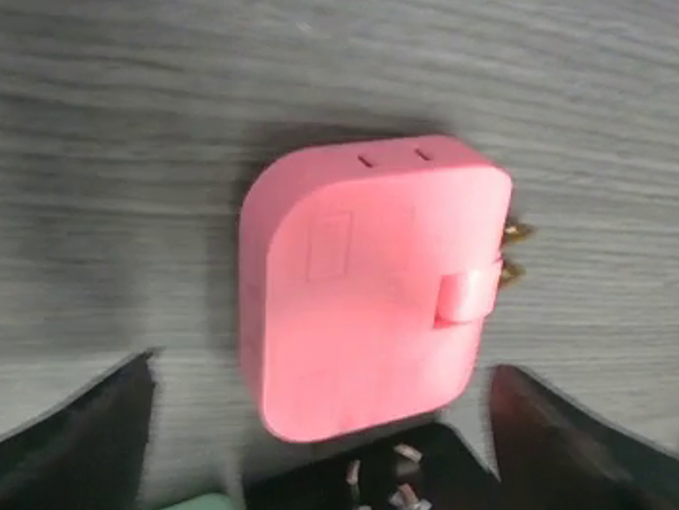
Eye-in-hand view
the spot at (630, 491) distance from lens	7.9 cm
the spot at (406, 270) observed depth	15.6 cm
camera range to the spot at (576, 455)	9.2 cm
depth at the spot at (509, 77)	16.4 cm
